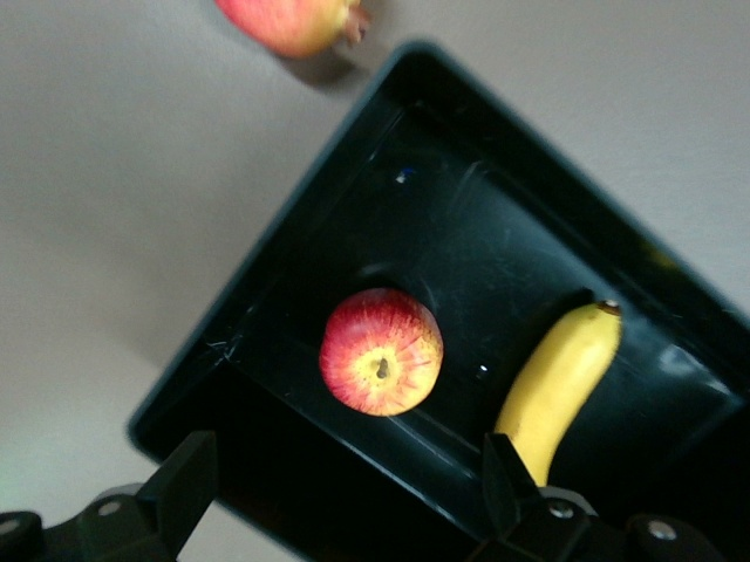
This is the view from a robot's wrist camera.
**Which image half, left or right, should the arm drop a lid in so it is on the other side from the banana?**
Left.

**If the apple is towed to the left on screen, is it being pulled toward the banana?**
No.

